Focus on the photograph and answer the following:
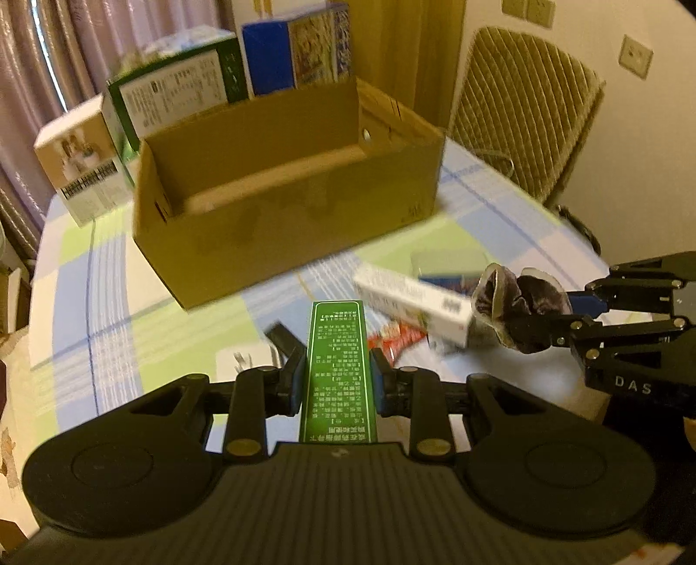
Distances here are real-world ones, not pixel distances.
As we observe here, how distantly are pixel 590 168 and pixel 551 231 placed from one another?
0.539 m

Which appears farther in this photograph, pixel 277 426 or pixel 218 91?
pixel 218 91

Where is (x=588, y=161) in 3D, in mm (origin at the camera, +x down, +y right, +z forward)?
(-325, 710, 682)

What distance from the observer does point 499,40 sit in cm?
66.7

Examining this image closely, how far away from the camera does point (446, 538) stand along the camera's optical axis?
0.036m

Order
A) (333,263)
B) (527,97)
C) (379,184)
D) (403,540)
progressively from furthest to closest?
(527,97) → (333,263) → (379,184) → (403,540)

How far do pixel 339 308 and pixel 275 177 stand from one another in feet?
1.236

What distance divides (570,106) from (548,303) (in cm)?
77.4

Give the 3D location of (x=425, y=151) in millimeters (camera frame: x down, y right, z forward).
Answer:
(-135, 93, 327)

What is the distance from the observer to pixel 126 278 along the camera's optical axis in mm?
383

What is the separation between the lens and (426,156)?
0.334 m

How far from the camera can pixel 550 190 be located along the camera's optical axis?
0.761m

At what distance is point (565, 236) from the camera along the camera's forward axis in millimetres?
408

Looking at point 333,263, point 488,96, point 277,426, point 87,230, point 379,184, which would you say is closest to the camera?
point 277,426

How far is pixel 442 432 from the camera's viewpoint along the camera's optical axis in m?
0.066

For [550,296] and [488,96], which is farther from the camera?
[488,96]

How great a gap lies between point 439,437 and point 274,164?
1.654 ft

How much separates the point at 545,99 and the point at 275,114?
72.9cm

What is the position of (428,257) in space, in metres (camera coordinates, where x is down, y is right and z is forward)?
(-0.019, 0.091, 0.324)

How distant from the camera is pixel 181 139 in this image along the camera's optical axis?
1.284 feet

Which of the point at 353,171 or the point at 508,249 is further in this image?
the point at 508,249

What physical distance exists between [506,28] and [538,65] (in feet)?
0.588

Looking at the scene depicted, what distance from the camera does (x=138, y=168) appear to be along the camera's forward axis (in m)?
0.316
